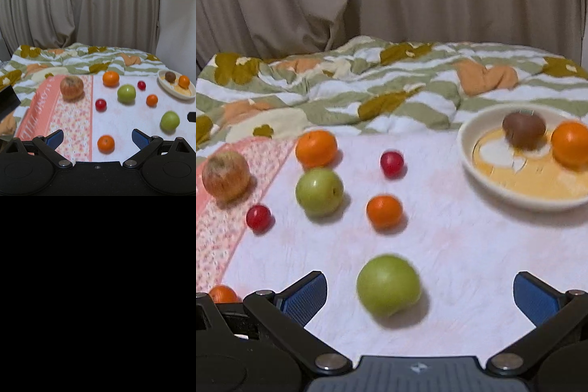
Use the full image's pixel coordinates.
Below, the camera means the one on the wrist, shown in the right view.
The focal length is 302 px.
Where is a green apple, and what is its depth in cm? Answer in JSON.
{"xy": [389, 285], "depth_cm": 21.9}
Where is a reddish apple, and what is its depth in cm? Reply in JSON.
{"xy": [226, 175], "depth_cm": 33.3}
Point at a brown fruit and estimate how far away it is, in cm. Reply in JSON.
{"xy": [523, 129], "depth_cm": 35.6}
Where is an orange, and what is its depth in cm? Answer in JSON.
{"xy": [573, 144], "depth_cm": 32.0}
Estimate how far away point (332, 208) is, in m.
0.320
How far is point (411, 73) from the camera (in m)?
0.985
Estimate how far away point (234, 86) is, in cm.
96.9
